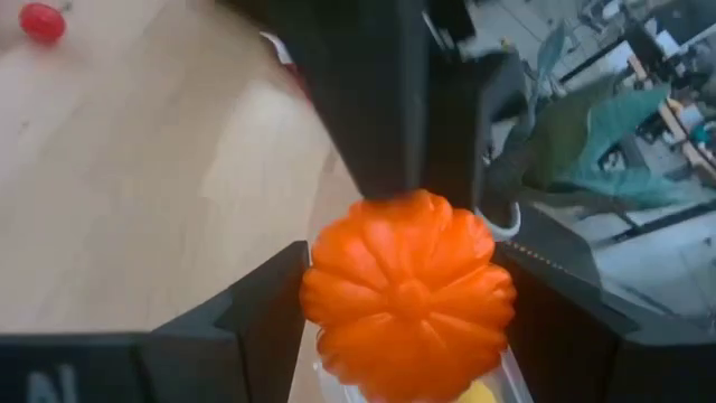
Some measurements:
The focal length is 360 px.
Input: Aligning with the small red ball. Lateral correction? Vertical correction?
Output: 22.6 centimeters left, then 8.4 centimeters up
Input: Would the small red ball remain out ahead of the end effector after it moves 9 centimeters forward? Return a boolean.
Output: True
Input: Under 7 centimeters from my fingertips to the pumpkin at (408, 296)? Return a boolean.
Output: True
